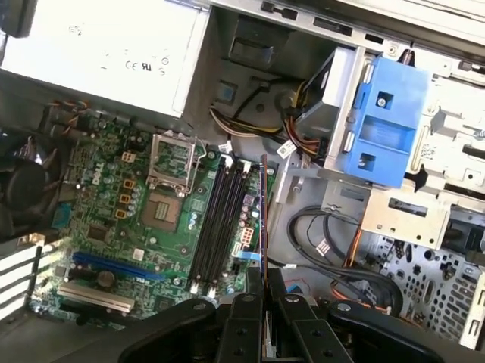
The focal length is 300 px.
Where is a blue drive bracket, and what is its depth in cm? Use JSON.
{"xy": [389, 102], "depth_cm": 20.3}
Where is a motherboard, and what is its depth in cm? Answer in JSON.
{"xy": [159, 223], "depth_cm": 35.1}
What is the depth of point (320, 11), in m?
0.20
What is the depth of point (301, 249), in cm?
36.1
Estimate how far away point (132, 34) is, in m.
0.21
